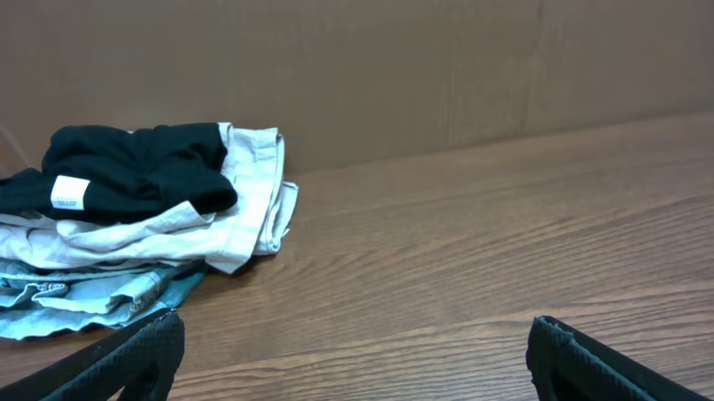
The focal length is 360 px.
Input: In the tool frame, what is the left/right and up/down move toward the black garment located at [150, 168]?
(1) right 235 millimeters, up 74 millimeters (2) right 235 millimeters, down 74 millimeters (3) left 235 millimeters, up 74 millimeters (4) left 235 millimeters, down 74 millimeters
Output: (4) left 235 millimeters, down 74 millimeters
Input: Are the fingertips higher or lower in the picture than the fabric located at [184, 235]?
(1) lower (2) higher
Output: (1) lower
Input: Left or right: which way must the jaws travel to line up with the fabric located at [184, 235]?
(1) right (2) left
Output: (2) left
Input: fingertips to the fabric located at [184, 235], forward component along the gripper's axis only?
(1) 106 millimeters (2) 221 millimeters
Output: (2) 221 millimeters
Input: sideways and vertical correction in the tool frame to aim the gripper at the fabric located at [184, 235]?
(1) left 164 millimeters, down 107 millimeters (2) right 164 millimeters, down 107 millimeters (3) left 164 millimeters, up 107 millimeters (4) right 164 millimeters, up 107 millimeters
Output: (1) left 164 millimeters, down 107 millimeters
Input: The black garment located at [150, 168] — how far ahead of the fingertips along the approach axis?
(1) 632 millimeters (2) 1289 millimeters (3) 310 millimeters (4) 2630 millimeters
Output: (3) 310 millimeters
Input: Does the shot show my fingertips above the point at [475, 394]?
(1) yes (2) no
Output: (1) yes
